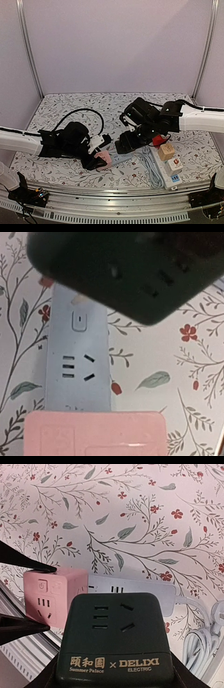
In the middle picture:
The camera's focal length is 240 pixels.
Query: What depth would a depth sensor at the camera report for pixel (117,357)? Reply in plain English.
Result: From the viewpoint of this photo, pixel (117,357) is 0.198 m away.
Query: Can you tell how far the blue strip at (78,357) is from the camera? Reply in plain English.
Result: The distance from the camera to the blue strip at (78,357) is 0.162 m.
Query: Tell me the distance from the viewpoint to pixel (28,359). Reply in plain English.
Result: From the lens, pixel (28,359) is about 0.189 m away.
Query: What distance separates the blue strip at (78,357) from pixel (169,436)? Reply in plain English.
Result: The straight-line distance between the blue strip at (78,357) and pixel (169,436) is 0.096 m.
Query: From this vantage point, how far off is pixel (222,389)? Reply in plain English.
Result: The depth of pixel (222,389) is 0.196 m.
